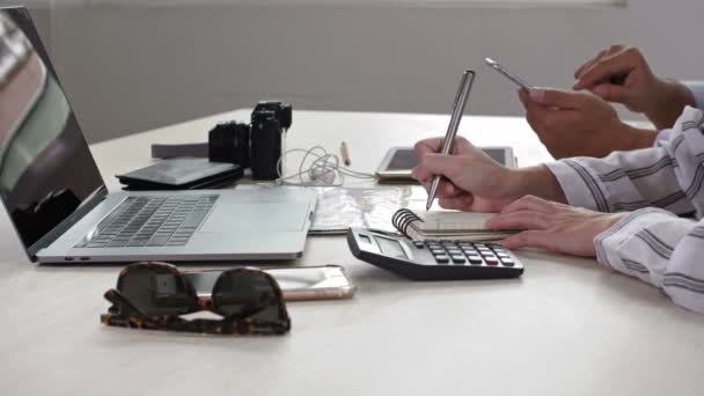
Tip to tip, the white smartphone at x=291, y=281 measures about 14 centimeters.
Lengthwise, the pen at x=453, y=127 comes in at around 15 centimeters.
The span of the pen at x=453, y=127 from edge to edge is 1 centimeter.
Taking its longest dimension, the calculator measures about 15 centimeters.
End to end, the sunglasses at x=180, y=299 spans about 14 centimeters.
